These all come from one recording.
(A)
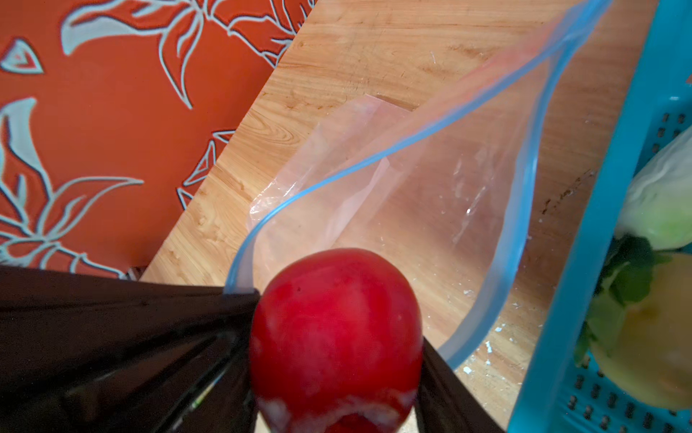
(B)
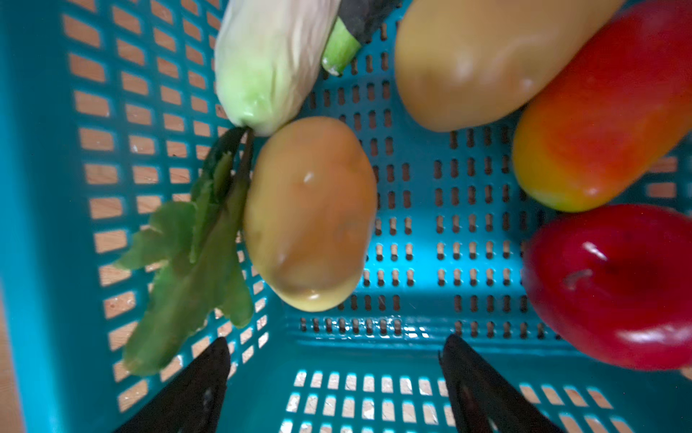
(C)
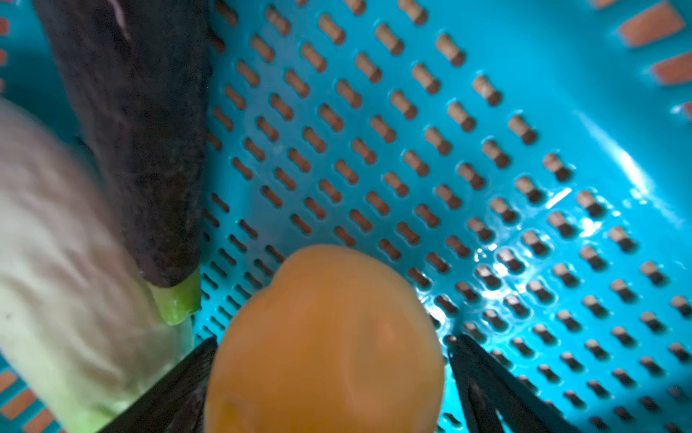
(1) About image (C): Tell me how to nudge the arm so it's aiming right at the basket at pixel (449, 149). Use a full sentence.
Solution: Before approaching the basket at pixel (449, 149), the arm must first move 37 mm to the right and 68 mm up.
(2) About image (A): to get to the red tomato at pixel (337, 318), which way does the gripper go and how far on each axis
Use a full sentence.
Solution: In gripper coordinates, the offset from the fingertips to the red tomato at pixel (337, 318) is 1 mm to the right, 33 mm up and 15 mm back.
